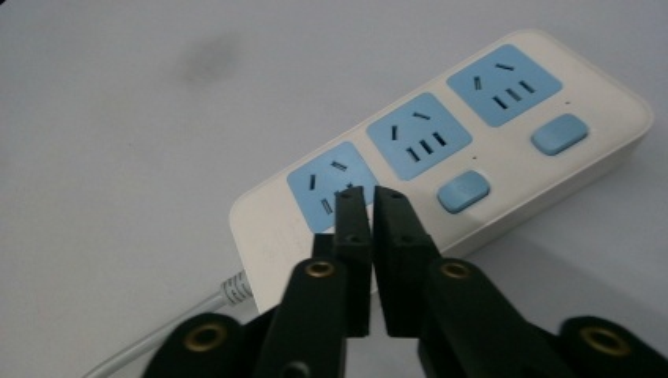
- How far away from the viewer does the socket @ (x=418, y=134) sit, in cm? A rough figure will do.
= 15
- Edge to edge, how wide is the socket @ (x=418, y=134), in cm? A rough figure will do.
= 3
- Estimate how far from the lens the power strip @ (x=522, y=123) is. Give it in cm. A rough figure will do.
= 13
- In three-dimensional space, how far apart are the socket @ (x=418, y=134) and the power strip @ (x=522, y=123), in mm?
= 40
